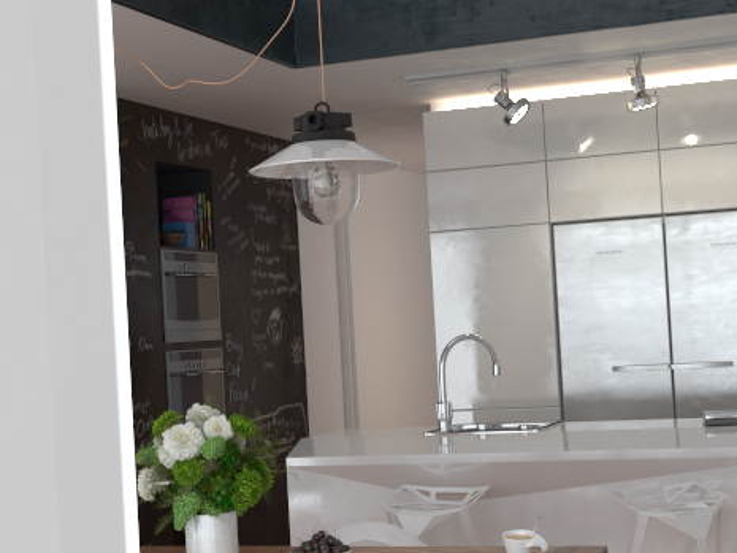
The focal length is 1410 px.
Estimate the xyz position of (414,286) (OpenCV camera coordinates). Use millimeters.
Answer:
(342, 71, 10408)

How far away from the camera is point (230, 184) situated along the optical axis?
7724mm

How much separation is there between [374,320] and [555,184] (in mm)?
2895

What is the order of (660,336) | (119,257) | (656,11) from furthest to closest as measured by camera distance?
(660,336)
(656,11)
(119,257)

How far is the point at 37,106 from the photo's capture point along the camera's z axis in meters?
1.01

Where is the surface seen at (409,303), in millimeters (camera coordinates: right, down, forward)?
(304, 198, 10283)

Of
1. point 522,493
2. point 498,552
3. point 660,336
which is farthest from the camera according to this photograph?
point 660,336

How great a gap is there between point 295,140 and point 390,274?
653 centimetres

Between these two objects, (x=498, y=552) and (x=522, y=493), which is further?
(x=522, y=493)

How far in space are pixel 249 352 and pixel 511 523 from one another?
2952 millimetres

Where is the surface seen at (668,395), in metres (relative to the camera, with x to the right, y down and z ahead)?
(1.45, 0.58, 6.75)

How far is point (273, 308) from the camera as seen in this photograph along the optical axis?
26.6 ft

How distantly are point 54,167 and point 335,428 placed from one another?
320 inches

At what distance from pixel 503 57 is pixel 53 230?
209 inches

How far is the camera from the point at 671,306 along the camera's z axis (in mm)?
6751

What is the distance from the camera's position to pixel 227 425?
353 cm

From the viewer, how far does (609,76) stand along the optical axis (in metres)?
6.82

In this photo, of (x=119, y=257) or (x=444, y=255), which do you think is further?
(x=444, y=255)

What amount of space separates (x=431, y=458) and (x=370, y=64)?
6.30 feet

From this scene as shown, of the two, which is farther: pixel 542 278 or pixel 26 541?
pixel 542 278

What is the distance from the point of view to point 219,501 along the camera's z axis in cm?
348

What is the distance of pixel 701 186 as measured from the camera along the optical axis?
6.70 m

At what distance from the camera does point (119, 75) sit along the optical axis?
20.2 feet
